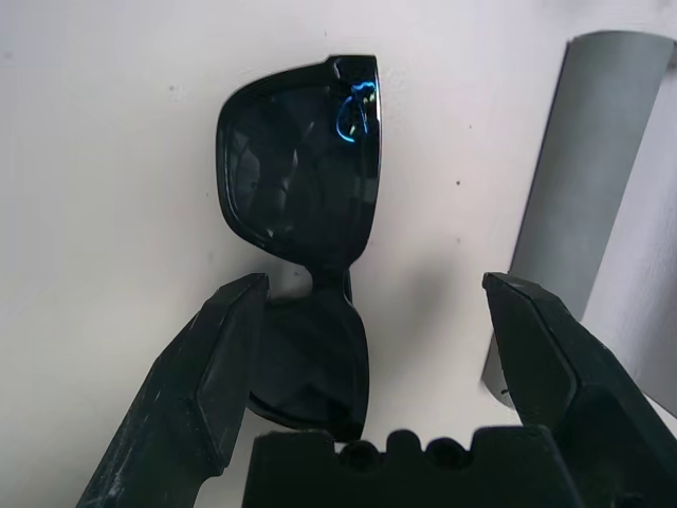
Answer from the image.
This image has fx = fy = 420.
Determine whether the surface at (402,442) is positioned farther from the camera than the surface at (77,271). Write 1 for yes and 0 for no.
0
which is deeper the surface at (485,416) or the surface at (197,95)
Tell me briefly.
It would be the surface at (485,416).
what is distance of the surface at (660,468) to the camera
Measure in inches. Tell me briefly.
That's 2.5 inches.
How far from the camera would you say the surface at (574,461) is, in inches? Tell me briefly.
Roughly 3.2 inches from the viewpoint.
